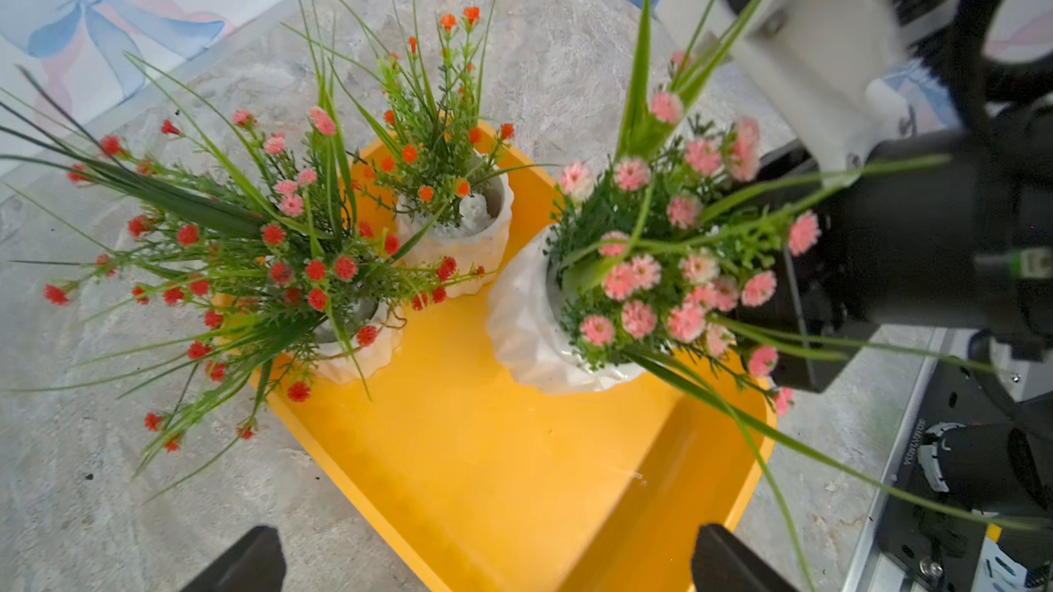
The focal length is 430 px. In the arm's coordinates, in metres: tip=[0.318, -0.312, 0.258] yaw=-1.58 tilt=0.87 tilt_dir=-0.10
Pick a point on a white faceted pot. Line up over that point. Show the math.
White faceted pot: at (534, 351)
Going straight down, the gripper lands at: (454, 505)
Error right in the picture ≈ 0.035 m
Error up in the picture ≈ 0.072 m
Picture right, in the arm's axes = (cos(yaw), sin(yaw)) = (cos(-1.58), sin(-1.58)) = (-0.009, -1.000)
Picture up, in the arm's axes = (-sin(yaw), cos(yaw)) = (1.000, -0.009)
Move = error right · picture right + error up · picture up = 0.035 · (-0.009, -1.000) + 0.072 · (1.000, -0.009) = (0.072, -0.036) m
Goal = tip + move = (0.318, -0.312) + (0.072, -0.036) = (0.390, -0.348) m
Distance to move = √(0.072² + (-0.036)²) = 0.080 m
Lined up before the move (within 0.02 m)? 0.080 ≥ 0.02, so no
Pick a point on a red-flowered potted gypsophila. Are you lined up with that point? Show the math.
Red-flowered potted gypsophila: at (444, 188)
Going straight down, the gripper lands at: (454, 505)
Error right in the picture ≈ -0.014 m
Error up in the picture ≈ 0.162 m
Picture right, in the arm's axes = (cos(yaw), sin(yaw)) = (cos(-1.58), sin(-1.58)) = (-0.009, -1.000)
Picture up, in the arm's axes = (-sin(yaw), cos(yaw)) = (1.000, -0.009)
Move = error right · picture right + error up · picture up = -0.014 · (-0.009, -1.000) + 0.162 · (1.000, -0.009) = (0.162, 0.013) m
Goal = tip + move = (0.318, -0.312) + (0.162, 0.013) = (0.480, -0.299) m
Distance to move = √(0.162² + 0.013²) = 0.163 m
Lined up (within 0.02 m)? 0.163 ≥ 0.02, so no
